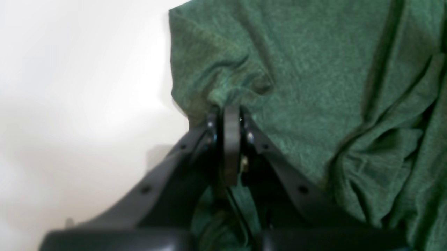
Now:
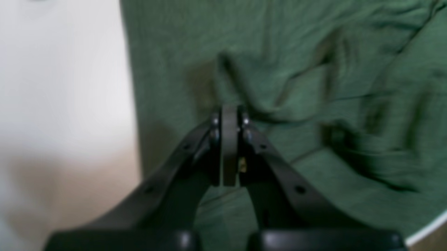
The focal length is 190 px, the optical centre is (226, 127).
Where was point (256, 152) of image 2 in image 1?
on the gripper
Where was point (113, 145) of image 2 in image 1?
out of view
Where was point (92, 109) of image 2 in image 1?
out of view
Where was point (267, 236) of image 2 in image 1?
on the gripper
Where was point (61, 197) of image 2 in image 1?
out of view
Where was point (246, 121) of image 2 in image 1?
on the gripper
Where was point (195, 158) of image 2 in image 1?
on the gripper
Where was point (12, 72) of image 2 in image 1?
out of view
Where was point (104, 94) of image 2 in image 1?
out of view
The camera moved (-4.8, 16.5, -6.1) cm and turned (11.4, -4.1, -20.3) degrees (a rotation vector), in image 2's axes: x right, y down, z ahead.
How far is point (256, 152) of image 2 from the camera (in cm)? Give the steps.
Same point in image 1: it moves with the camera, so can't triangulate
Depth by eye ≈ 8.3 cm
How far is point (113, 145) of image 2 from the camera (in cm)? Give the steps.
Same point in image 1: out of view, so can't triangulate
Depth by eye ≈ 17.6 cm
